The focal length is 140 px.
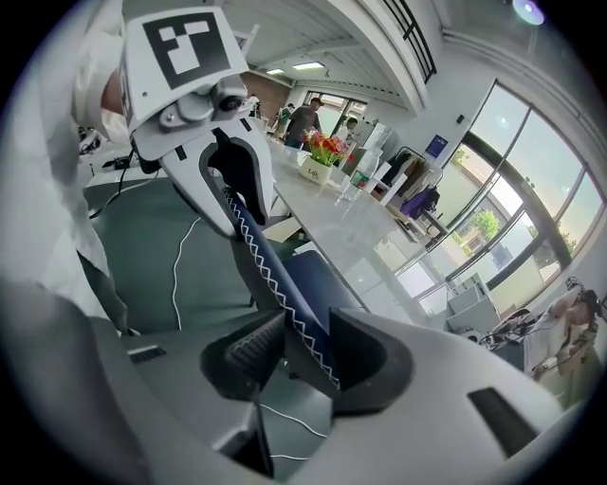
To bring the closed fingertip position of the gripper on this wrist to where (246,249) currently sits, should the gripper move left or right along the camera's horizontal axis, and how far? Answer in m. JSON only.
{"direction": "left", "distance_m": 0.045}

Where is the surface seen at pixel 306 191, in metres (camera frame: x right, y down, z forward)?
(0.007, -0.152, 0.465)

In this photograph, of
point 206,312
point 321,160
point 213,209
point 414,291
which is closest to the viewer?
point 213,209

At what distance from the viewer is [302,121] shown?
230.4 cm

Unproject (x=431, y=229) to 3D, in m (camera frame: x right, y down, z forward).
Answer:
(2.734, -0.164, 2.506)

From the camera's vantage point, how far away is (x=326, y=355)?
81 millimetres

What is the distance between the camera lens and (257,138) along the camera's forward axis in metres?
0.120

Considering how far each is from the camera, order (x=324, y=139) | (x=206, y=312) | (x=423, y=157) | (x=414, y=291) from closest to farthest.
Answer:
(x=414, y=291), (x=324, y=139), (x=206, y=312), (x=423, y=157)

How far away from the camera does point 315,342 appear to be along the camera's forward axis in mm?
86

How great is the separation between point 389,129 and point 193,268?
3936mm

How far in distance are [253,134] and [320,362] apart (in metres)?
0.198

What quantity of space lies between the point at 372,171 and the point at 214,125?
517mm

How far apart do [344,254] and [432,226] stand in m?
3.434

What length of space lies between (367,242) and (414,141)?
11.707 feet

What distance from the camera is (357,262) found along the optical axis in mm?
317

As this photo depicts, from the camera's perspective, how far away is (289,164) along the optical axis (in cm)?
60.4

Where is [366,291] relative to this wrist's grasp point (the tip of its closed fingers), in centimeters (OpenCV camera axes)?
(13.3, 5.7, 16.2)

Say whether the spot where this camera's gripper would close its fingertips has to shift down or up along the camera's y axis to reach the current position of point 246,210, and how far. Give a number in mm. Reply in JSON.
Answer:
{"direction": "up", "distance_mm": 80}

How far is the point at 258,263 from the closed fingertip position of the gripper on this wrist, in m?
0.044

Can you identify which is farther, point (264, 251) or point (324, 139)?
point (324, 139)

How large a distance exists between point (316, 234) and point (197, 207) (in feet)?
0.840

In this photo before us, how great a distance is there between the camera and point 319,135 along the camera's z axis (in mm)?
448

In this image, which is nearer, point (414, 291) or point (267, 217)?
point (267, 217)

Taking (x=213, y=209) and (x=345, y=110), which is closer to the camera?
(x=213, y=209)

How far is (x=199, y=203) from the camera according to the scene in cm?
9.5

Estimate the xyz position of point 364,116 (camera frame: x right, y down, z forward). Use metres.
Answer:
(1.602, -3.231, 2.993)

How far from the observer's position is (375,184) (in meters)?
1.963
